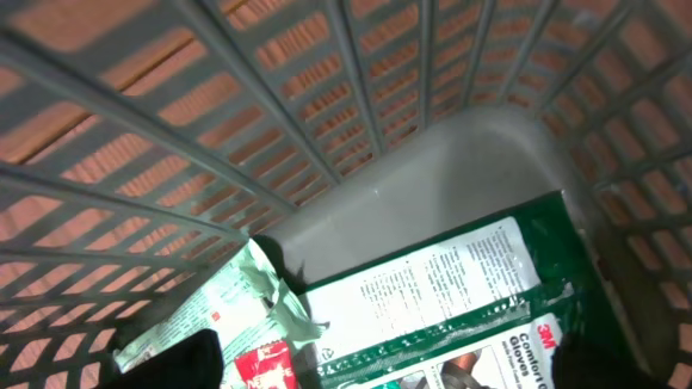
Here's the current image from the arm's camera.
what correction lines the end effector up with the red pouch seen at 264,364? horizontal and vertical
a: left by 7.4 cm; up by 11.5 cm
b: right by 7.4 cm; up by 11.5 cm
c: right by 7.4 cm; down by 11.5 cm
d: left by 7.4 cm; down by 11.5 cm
d: left by 7.4 cm; down by 11.5 cm
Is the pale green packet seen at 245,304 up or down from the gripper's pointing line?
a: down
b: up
a: down
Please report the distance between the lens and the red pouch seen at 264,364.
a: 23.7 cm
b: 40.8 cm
a: 23.7 cm
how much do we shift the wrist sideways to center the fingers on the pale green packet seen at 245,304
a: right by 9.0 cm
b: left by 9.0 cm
b: left by 9.0 cm
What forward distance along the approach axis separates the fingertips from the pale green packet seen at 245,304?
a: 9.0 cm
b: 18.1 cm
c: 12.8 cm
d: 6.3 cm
c: 12.8 cm
